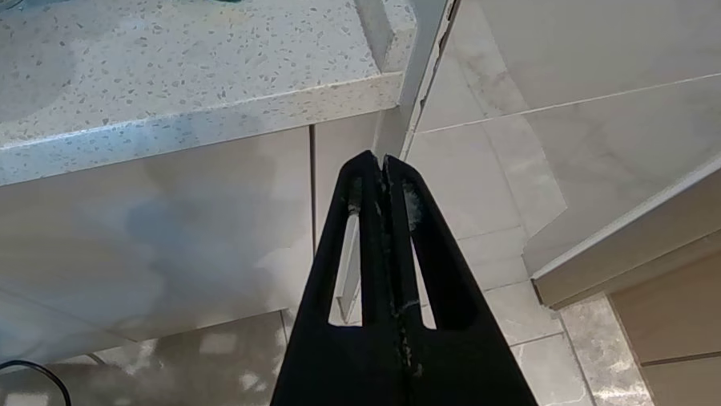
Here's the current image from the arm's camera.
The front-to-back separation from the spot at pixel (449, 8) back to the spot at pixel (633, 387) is 80.3 centimeters.
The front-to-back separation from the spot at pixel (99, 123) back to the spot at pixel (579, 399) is 74.3 centimeters.
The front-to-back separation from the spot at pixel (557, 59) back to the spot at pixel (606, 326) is 78.0 centimeters.
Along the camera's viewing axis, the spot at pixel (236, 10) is 31.0 centimeters out.
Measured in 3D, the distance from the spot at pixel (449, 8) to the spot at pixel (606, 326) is 102.6 centimeters.
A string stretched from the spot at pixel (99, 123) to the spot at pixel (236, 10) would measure 10.6 centimeters.
